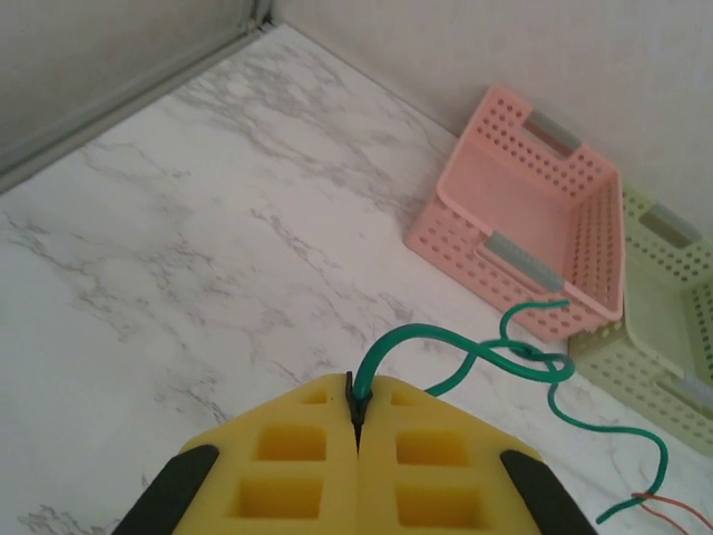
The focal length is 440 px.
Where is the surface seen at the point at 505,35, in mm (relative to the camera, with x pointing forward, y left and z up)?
(547, -192, 294)

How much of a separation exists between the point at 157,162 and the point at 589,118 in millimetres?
536

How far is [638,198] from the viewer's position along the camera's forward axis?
58.2cm

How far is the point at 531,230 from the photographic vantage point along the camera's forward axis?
0.560m

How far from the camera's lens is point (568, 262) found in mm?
537

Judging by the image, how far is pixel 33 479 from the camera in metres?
0.233

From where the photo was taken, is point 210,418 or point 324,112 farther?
point 324,112

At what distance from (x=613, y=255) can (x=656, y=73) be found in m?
0.239

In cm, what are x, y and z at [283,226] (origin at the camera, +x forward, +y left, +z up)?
(40.1, 6.5, 3.7)

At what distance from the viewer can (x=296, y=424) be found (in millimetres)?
72

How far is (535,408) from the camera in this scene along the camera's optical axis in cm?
40.5

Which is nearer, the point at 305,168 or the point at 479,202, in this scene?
the point at 305,168

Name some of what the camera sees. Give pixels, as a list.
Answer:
- green wire [520, 352]

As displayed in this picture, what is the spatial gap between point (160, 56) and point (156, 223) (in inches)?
9.74

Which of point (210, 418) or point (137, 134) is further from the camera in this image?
point (137, 134)

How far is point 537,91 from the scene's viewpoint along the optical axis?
22.73 inches

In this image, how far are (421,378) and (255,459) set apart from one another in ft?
1.054

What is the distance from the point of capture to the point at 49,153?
0.346 m
